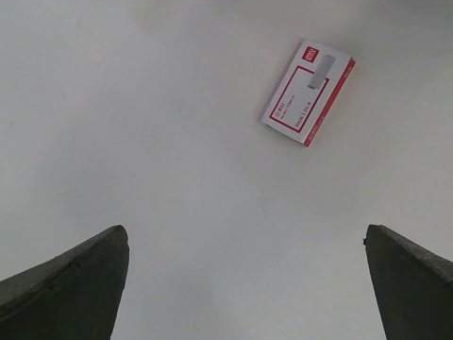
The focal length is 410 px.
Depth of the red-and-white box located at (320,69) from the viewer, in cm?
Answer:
Approximately 29.1 cm.
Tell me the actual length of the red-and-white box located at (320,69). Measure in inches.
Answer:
Somewhere around 2.7 in.
